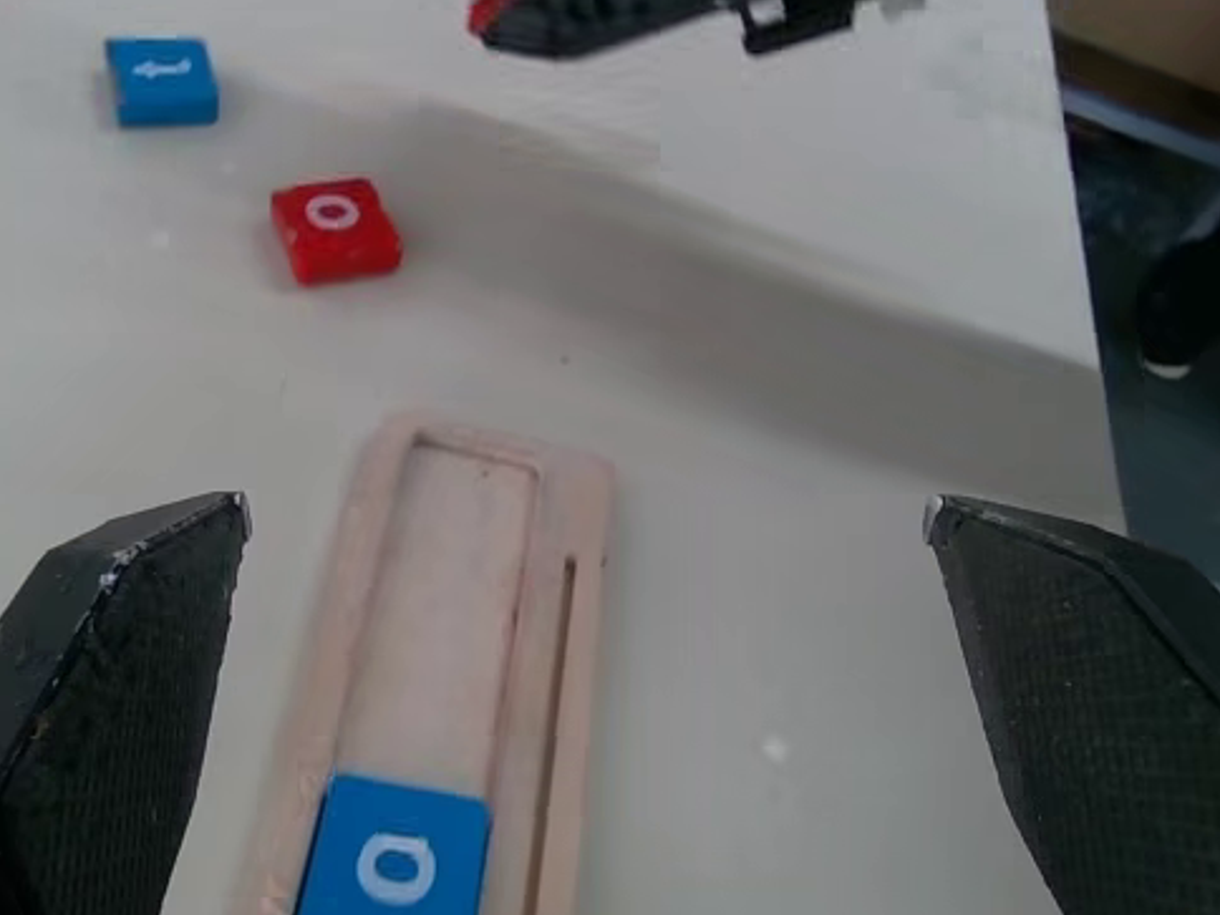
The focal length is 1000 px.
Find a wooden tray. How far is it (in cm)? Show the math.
Position in the image: (457, 636)
Edge pixels: (281, 732), (582, 778)
Size in pixels = sqrt((582 - 281)^2 + (778 - 732)^2) = 304 px
Actual size: about 5.9 cm
Depth = focal length * actual size / size in pixels = 1000 * 5.9 / 304 = 19.4 cm
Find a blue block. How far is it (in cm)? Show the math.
Position in the image: (402, 850)
Edge pixels: (310, 859), (480, 891)
Size in pixels = sqrt((480 - 310)^2 + (891 - 859)^2) = 173 px
Actual size: about 3.1 cm
Depth = focal length * actual size / size in pixels = 1000 * 3.1 / 173 = 17.9 cm
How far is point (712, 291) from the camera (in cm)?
29.1
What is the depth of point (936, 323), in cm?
30.6
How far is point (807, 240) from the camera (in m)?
0.316
